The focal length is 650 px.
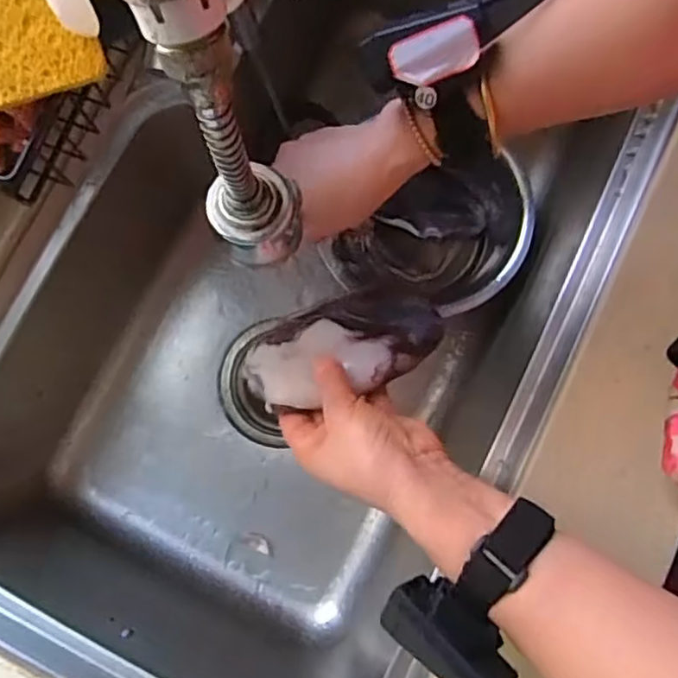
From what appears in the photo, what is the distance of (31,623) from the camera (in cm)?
49.7

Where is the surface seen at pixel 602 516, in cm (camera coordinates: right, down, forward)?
(19.1, 12.7, 49.0)

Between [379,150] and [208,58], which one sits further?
[379,150]

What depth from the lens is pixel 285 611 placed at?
679 millimetres

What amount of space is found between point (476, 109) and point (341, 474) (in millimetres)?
223

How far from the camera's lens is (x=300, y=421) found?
430 millimetres

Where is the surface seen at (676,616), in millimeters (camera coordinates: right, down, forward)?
(159, 129, 322)

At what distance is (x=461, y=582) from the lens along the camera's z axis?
34.3 cm

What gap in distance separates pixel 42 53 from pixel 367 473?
0.266m

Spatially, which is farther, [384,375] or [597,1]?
[384,375]

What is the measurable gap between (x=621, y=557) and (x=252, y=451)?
1.256ft

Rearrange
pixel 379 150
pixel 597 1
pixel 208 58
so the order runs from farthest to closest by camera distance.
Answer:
pixel 379 150, pixel 597 1, pixel 208 58

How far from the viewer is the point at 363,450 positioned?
14.89 inches

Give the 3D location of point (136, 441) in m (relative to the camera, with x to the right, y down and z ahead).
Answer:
(-0.221, 0.108, 0.709)

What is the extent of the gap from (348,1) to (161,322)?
1.361 ft

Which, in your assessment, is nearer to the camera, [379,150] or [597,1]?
[597,1]

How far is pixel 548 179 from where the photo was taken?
689mm

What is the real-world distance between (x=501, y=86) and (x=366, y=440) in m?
0.210

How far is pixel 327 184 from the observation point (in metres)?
0.407

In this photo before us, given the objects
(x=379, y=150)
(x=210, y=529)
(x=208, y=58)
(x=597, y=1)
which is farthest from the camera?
(x=210, y=529)

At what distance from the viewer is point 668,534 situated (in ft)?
1.548

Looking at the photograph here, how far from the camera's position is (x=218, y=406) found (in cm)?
72.4

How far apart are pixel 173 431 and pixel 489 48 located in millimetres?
519
